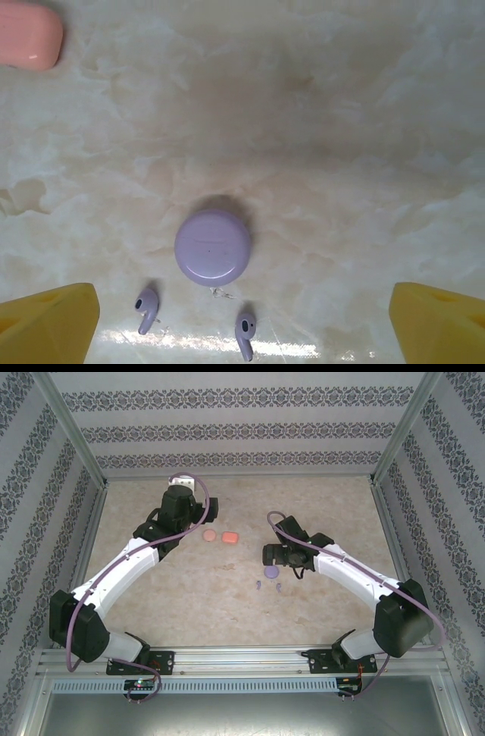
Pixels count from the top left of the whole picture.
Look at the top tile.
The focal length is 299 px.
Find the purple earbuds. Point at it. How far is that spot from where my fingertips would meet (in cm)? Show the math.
Where the fingertips would meet: at (244, 298), depth ≈ 9.3 cm
Purple earbuds: at (145, 307), depth ≈ 19.5 cm
Forward = object depth - fingertip depth = 19.5 - 9.3 = 10.2 cm
Right of the fingertips ≈ -6.4 cm
Down from the fingertips ≈ 4.5 cm
Straight-line distance = sqrt(forward^2 + right^2 + down^2) = sqrt(10.2^2 + (-6.4)^2 + 4.5^2) = 12.9 cm
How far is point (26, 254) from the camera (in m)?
0.217
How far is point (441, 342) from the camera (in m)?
0.071
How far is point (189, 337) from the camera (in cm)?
20.3
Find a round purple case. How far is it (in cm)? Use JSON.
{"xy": [213, 247], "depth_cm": 18.4}
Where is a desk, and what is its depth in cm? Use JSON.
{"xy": [364, 151], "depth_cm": 19.5}
